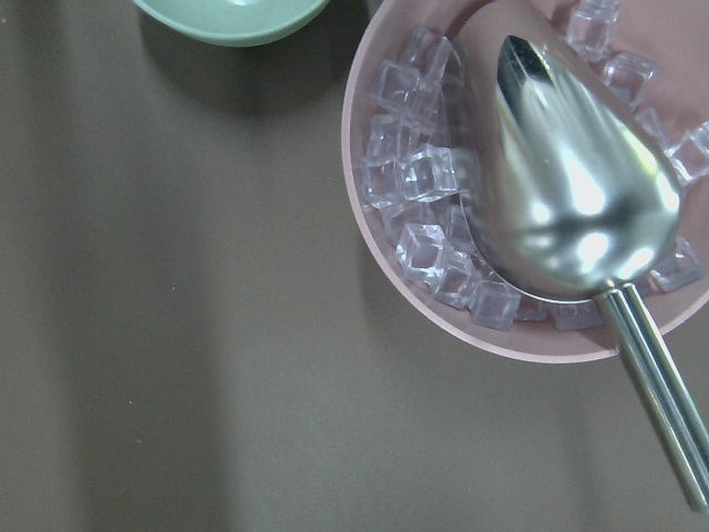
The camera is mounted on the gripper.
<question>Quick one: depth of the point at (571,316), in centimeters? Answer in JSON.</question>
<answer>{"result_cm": 26}</answer>
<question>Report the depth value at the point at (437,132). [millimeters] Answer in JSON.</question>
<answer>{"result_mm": 270}</answer>
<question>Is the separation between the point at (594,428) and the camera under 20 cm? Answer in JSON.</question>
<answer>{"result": false}</answer>
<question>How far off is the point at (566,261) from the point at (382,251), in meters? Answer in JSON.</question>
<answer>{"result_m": 0.08}</answer>
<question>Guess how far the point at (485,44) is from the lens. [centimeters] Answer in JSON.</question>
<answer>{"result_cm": 25}</answer>
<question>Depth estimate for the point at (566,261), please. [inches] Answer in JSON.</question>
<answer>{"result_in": 9}</answer>
